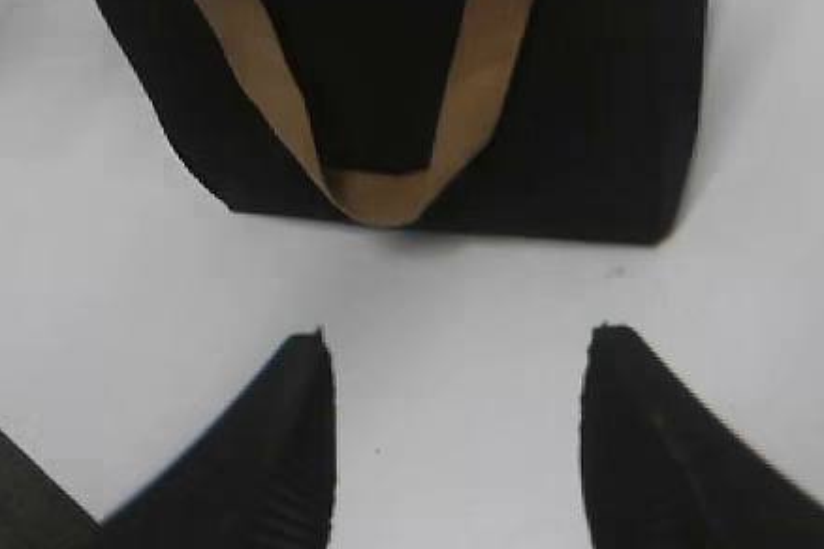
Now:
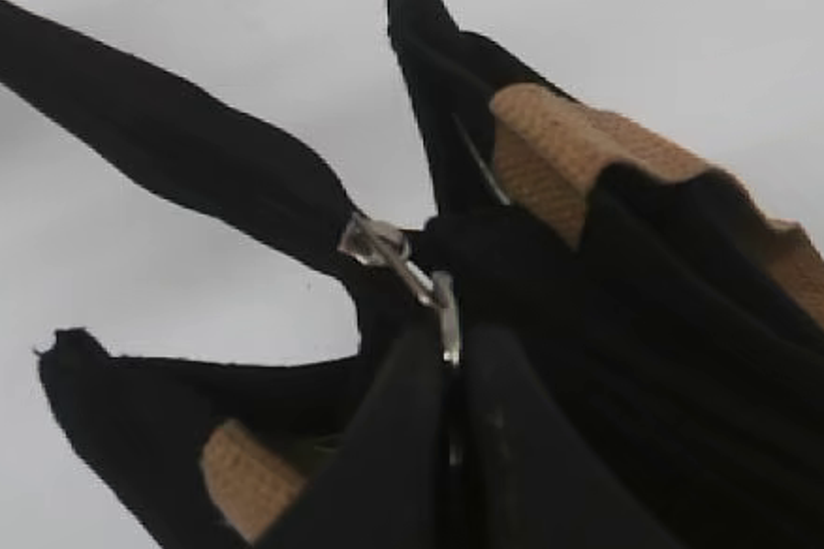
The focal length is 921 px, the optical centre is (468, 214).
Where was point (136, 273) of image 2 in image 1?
[110, 127]
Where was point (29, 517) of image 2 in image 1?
[107, 265]
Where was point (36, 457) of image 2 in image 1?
[96, 237]
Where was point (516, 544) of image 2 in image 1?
on the gripper
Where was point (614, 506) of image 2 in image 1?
on the gripper
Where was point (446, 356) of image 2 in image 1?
on the gripper
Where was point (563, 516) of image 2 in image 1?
on the gripper
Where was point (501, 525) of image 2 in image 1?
on the gripper
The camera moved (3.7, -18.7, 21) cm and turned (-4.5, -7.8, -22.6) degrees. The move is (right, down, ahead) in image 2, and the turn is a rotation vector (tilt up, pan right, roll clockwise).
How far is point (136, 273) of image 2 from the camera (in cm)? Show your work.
Same point in image 1: (110, 127)
Lens distortion: small
With the camera's turn undone = (110, 127) rotated by (4.5, 7.8, 22.6) degrees = (313, -45)
Disparity in y = -45 - 273 = -318 px
Pixels from centre = -45 - 214 = -259 px
Depth = (focal length * move down - pixels from centre * move ahead) / disparity = (921 * (-18.7) - (-259) * 21) / (-318) = (-17222.7 - (-5439)) / (-318) = -11783.7 / (-318) = 37.1 cm
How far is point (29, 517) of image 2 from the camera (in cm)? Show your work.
Same point in image 1: (107, 265)
Lens distortion: small
With the camera's turn undone = (107, 265) rotated by (4.5, 7.8, 22.6) degrees = (262, 80)
Disparity in y = 80 - 517 = -437 px
Pixels from centre = 80 - 214 = -134 px
Depth = (focal length * move down - pixels from centre * move ahead) / disparity = (921 * (-18.7) - (-134) * 21) / (-437) = (-17222.7 - (-2814)) / (-437) = -14408.7 / (-437) = 33.0 cm
